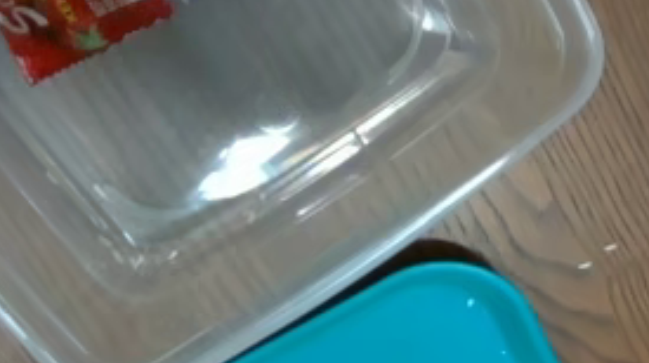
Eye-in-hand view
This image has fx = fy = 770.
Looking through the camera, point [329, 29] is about 31.1 centimetres away.
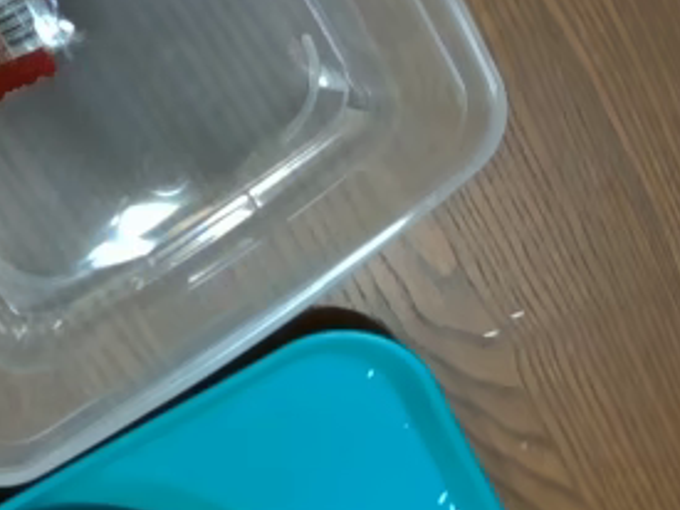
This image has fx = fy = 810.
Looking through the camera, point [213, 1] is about 30.0 centimetres away.
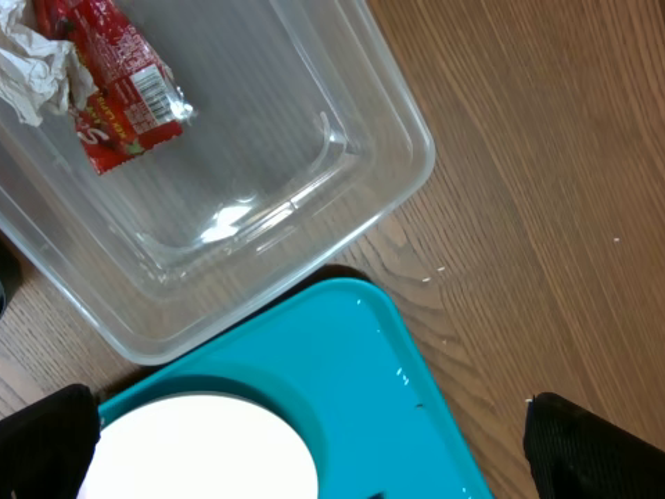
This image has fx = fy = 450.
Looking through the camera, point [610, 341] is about 42.3 centimetres away.
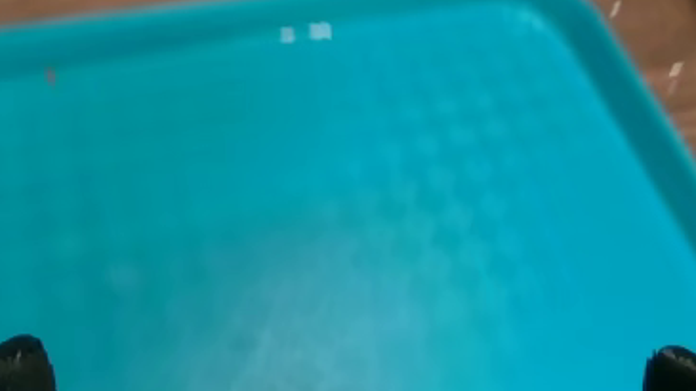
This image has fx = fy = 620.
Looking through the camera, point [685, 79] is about 31.3 centimetres away.
